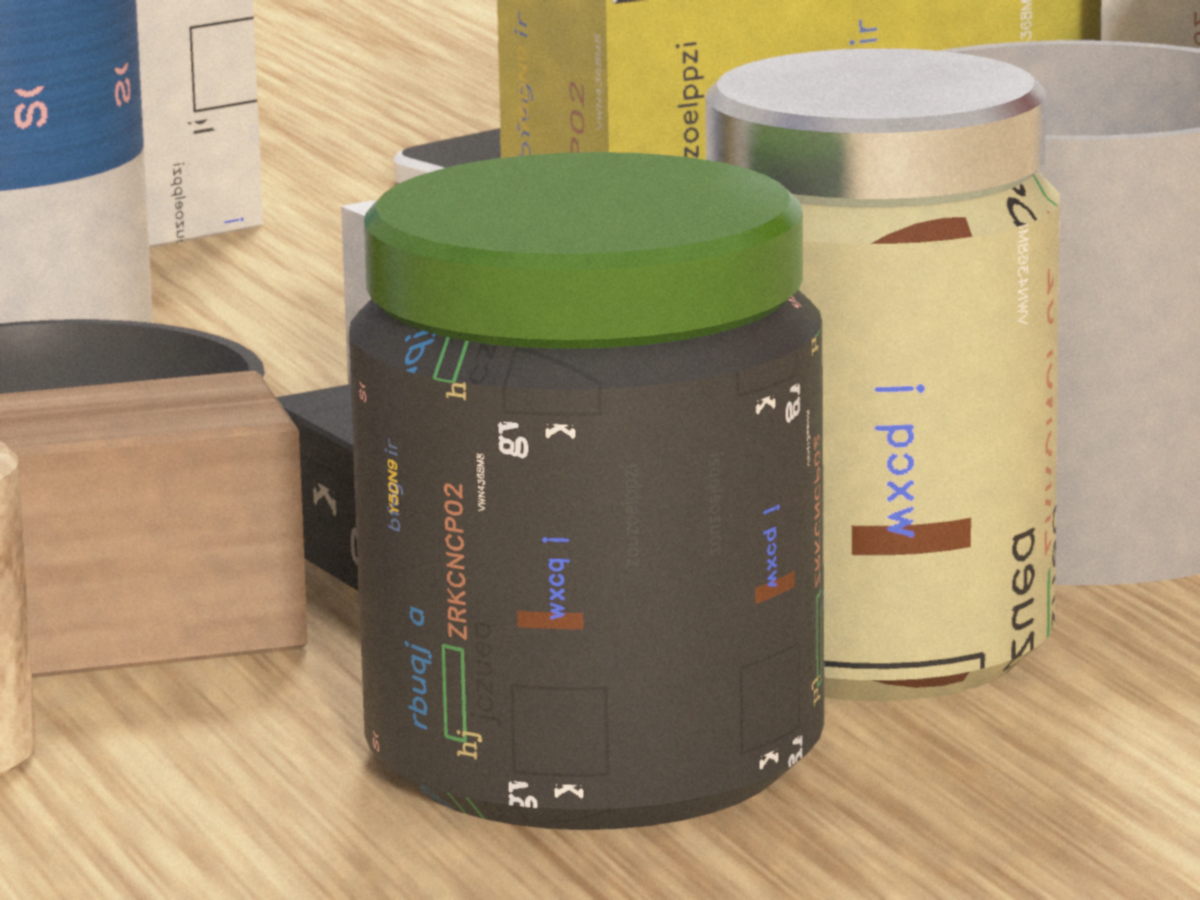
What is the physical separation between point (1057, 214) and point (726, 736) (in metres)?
0.11

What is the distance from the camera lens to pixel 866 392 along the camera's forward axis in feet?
2.38

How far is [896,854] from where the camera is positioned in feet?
2.24

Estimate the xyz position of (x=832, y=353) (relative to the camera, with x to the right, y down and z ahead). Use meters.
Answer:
(0.038, -0.016, 0.725)

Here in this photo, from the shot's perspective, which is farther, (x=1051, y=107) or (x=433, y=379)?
(x=1051, y=107)

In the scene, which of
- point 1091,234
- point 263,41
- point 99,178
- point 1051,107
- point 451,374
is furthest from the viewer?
point 263,41

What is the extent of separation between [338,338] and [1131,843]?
0.33 meters

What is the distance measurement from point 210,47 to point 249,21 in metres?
0.01

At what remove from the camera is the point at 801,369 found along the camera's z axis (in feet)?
2.26

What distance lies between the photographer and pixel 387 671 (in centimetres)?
70.1

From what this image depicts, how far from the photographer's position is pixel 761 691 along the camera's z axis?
0.69 meters

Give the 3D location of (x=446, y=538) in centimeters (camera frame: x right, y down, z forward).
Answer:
(-2.4, 1.4, 68.2)

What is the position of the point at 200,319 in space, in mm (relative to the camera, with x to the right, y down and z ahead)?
(-90, -29, 987)

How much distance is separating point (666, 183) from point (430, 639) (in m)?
0.08

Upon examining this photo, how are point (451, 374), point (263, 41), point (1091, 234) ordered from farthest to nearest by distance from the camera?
point (263, 41) > point (1091, 234) > point (451, 374)

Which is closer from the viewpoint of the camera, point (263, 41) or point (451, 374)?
point (451, 374)

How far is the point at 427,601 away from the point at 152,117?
0.38 metres

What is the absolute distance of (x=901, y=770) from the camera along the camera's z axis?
717 mm

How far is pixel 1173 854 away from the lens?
2.236 ft

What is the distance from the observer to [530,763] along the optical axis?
68.7 centimetres

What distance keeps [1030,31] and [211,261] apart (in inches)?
7.85

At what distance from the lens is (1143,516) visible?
31.48 inches

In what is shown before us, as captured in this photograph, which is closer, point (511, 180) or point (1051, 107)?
point (511, 180)
